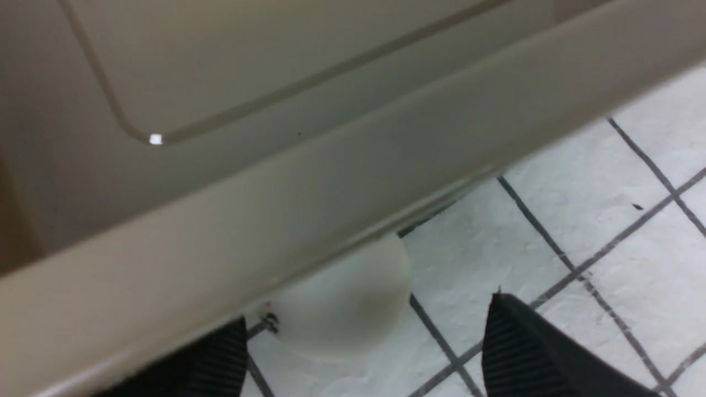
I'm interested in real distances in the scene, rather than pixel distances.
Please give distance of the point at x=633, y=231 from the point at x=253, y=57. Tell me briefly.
Somewhere around 14.2 centimetres.
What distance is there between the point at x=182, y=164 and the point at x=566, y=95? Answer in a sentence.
It's about 11.7 centimetres.
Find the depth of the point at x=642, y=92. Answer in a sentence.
Its depth is about 7.7 centimetres.
